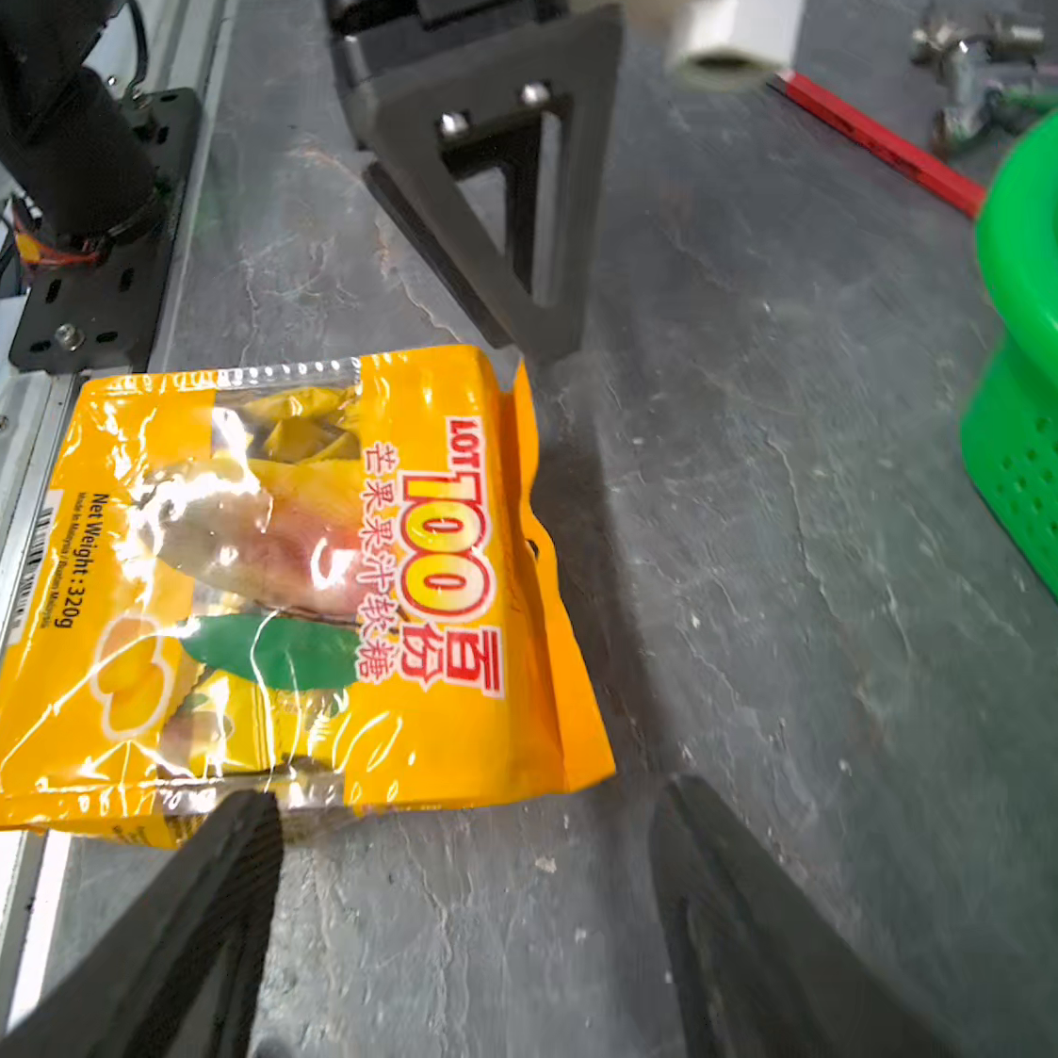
Operator: Based on the photo, is the orange candy pack at <294, 620> too wide to grip with fingers that open to 70 mm?
Robot: Yes
Operator: Give the horizontal direction the orange candy pack at <294, 620> has to move in to be centred in the image.
Robot: right
